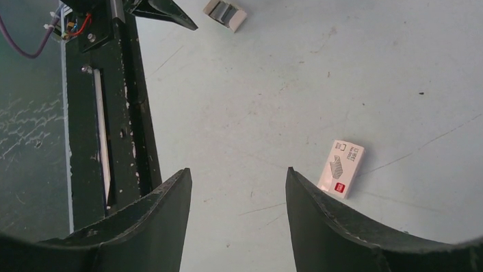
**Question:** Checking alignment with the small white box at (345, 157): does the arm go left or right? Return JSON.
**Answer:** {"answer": "right"}

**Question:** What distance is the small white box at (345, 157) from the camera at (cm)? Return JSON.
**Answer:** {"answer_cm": 29.3}

